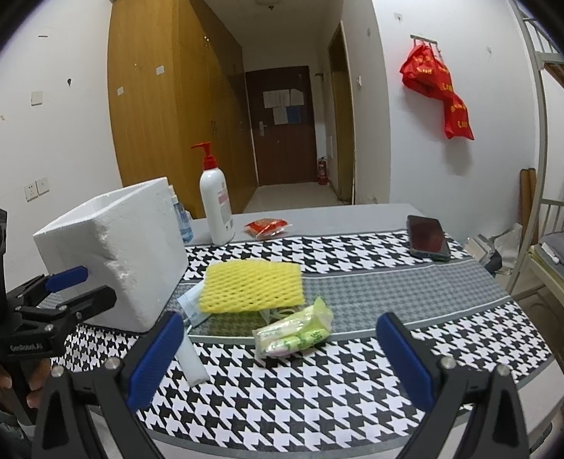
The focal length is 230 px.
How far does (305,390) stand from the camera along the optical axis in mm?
167

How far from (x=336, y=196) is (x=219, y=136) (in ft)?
5.770

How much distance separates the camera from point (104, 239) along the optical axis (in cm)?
18.4

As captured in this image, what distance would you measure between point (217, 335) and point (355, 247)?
0.265m

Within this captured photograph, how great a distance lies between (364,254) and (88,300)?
36.7 cm

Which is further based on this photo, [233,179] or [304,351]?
[233,179]

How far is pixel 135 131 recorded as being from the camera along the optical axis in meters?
1.274

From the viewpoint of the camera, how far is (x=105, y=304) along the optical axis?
0.129 meters

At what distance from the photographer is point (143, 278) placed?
244mm

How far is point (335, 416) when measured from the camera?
13.9 centimetres

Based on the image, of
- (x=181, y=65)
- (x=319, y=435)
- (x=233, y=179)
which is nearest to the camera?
(x=319, y=435)

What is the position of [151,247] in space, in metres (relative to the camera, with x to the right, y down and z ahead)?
(-0.172, 0.021, 0.269)

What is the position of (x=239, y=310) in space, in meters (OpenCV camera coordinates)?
(-0.044, 0.082, 0.221)

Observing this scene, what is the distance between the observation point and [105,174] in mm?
1245

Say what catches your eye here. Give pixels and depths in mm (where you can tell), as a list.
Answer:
- pump bottle [215,201]: 406 mm
- green tissue pack [294,334]: 197 mm
- black phone [428,237]: 362 mm
- yellow foam net [253,286]
- white foam stick [192,360]: 194 mm
- red snack packet [266,227]: 440 mm

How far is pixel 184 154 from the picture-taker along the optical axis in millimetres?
1367

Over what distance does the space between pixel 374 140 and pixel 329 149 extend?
1987 mm

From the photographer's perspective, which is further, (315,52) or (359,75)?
(315,52)
